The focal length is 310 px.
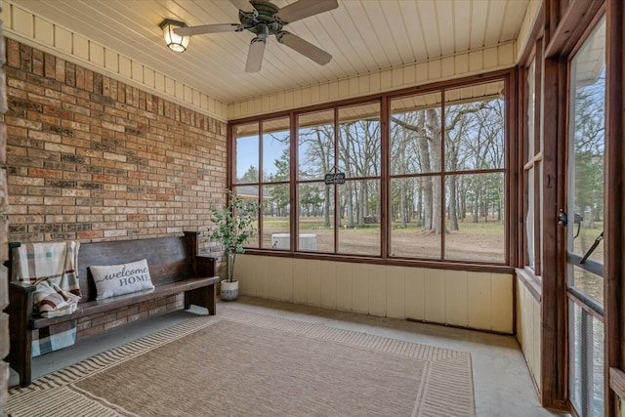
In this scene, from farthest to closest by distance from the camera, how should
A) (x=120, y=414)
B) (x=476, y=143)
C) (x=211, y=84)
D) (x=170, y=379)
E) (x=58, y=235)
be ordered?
1. (x=211, y=84)
2. (x=476, y=143)
3. (x=58, y=235)
4. (x=170, y=379)
5. (x=120, y=414)

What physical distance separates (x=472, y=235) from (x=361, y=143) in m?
1.77

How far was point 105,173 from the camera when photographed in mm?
3334

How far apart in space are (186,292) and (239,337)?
1.33 meters

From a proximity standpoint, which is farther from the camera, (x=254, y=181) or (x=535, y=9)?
(x=254, y=181)

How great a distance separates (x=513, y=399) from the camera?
2.15 meters

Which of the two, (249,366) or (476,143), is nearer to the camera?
(249,366)

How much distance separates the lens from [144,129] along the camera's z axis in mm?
3734

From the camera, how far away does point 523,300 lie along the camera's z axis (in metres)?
2.83

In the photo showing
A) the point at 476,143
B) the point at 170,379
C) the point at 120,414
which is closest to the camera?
the point at 120,414

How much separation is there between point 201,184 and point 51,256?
2033 millimetres

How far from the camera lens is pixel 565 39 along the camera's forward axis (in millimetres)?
1877

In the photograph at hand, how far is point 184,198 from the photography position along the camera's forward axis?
423 centimetres

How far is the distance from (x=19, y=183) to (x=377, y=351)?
3.49m

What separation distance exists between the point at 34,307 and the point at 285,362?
2043mm

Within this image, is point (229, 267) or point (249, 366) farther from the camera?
point (229, 267)

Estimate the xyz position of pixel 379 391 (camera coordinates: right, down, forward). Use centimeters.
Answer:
(48, 132, 225)

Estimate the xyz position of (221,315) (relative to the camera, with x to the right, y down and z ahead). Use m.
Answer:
(-1.13, 1.33, 3.84)

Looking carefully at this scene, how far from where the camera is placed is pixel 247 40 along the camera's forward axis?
3.17 m

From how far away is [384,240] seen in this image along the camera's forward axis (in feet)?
12.6

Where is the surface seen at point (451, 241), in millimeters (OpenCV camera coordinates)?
(1617, 386, 3609)

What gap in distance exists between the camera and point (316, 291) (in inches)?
167

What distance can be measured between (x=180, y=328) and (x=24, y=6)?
331 centimetres
